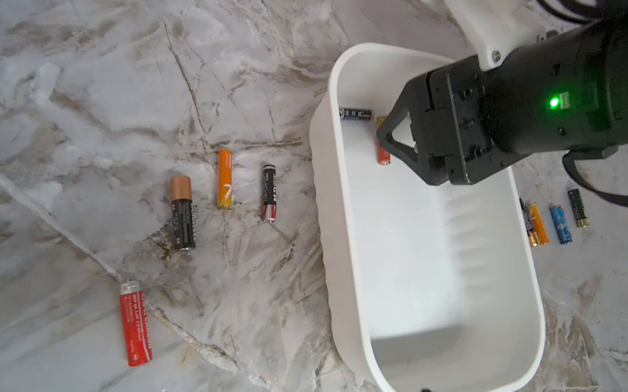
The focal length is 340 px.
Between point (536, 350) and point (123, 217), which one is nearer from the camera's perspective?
point (123, 217)

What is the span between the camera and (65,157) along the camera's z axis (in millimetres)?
215

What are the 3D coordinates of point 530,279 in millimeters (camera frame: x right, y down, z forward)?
(178, 66, 288)

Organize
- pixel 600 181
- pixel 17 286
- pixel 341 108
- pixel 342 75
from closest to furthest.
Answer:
pixel 17 286 → pixel 342 75 → pixel 341 108 → pixel 600 181

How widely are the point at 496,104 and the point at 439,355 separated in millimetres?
198

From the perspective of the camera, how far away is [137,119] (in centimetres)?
24.2

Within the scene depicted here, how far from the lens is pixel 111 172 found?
0.737 ft

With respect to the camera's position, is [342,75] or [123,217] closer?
[123,217]

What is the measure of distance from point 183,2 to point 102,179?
157 millimetres

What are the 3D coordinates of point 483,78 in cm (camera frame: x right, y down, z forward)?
(9.7, -6.3, 20.9)

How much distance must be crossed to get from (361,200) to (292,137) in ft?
0.258

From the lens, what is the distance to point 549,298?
0.375 metres

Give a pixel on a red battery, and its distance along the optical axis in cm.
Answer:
(136, 322), 19.7 cm

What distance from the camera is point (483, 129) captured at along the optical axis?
0.205m

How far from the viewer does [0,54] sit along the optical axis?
217mm

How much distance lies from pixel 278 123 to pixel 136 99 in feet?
0.361

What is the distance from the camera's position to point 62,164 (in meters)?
0.213

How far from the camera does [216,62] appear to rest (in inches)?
11.15
